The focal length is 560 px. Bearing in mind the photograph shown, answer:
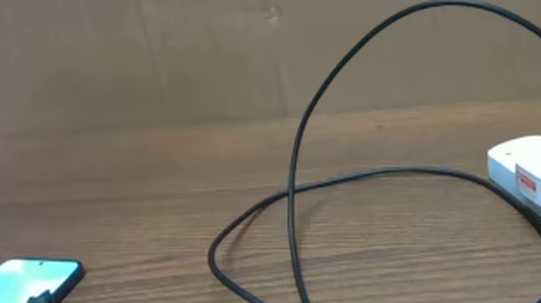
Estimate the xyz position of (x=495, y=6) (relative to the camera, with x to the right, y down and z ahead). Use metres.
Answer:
(0.227, -0.147, 0.533)

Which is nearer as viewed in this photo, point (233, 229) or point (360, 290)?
point (360, 290)

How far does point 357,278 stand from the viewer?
38.1 cm

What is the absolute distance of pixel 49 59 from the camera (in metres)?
0.709

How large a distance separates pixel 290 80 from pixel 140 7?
18.4 cm

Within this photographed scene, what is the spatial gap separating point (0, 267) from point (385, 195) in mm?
309

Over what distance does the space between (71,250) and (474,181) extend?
34.0 cm

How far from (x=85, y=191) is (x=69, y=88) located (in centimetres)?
18.9

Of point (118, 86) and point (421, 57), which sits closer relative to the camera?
point (421, 57)

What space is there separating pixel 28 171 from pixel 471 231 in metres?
0.488

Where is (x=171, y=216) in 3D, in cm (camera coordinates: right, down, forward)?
(-8.3, 5.6, 50.9)

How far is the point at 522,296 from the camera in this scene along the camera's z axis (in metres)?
0.330

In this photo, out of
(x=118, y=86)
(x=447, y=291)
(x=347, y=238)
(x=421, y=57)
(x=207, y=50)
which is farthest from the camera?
(x=118, y=86)

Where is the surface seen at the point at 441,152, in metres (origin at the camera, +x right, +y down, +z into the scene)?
(0.161, 0.001, 0.508)

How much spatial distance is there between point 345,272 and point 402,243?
0.049 meters

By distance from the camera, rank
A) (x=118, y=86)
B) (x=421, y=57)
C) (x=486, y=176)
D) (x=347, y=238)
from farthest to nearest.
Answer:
(x=118, y=86), (x=421, y=57), (x=486, y=176), (x=347, y=238)

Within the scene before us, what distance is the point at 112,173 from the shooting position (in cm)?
61.4

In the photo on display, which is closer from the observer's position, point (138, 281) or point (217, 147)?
point (138, 281)

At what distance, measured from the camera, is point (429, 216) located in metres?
0.424

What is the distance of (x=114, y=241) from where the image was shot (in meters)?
0.491

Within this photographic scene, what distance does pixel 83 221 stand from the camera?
535 mm

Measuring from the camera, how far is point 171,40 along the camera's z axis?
65.6 cm

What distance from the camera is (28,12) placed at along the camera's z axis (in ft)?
2.258
